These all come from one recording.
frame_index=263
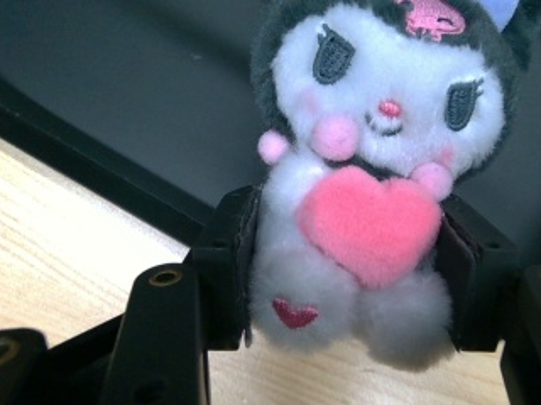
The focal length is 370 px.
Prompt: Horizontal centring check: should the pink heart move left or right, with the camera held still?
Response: left

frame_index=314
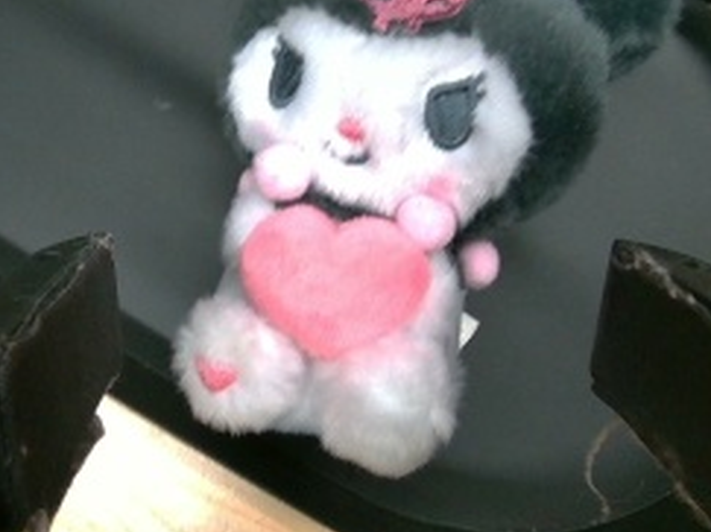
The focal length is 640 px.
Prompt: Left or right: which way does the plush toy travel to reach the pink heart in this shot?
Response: left

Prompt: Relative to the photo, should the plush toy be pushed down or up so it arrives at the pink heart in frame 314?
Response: down

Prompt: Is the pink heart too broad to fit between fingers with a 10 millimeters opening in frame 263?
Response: yes

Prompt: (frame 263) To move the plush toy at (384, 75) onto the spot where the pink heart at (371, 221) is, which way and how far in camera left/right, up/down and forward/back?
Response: left: 2 millimeters / down: 29 millimeters / forward: 2 millimeters

